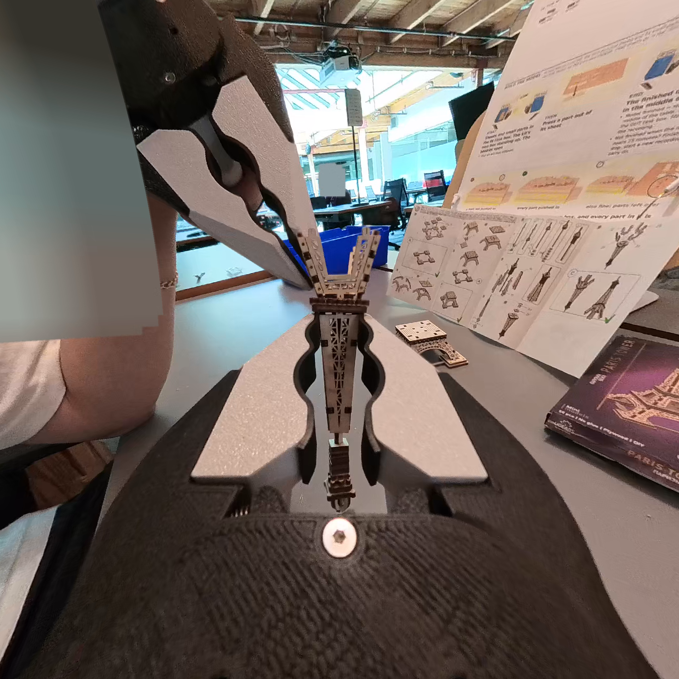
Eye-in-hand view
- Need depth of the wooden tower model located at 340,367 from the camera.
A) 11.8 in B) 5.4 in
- B) 5.4 in
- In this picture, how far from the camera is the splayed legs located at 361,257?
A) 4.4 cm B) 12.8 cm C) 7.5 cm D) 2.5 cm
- B) 12.8 cm
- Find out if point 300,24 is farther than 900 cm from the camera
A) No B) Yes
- A) No
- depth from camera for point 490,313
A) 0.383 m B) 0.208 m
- A) 0.383 m
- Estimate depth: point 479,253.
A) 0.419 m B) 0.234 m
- A) 0.419 m
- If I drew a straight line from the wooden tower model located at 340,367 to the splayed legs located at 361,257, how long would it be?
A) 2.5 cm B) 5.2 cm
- B) 5.2 cm
